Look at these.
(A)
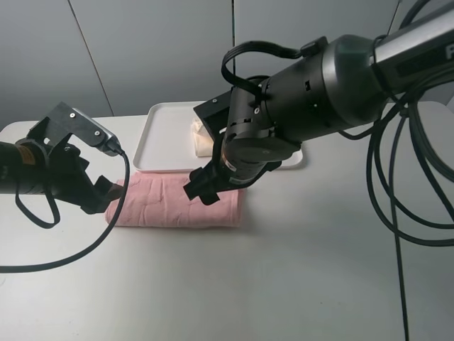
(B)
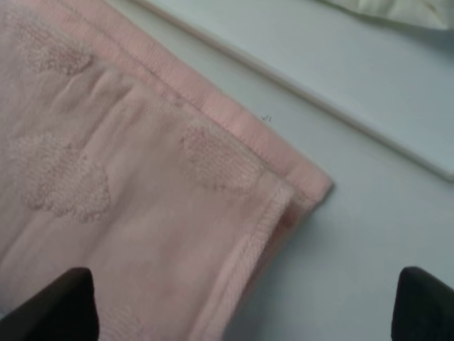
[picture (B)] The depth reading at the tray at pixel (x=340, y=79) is 227mm.
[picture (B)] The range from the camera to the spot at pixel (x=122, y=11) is 212mm.
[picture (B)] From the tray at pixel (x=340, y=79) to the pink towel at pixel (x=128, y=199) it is 125mm.
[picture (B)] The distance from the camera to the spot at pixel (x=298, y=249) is 210mm.
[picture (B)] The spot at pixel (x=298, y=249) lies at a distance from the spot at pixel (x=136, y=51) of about 123mm.
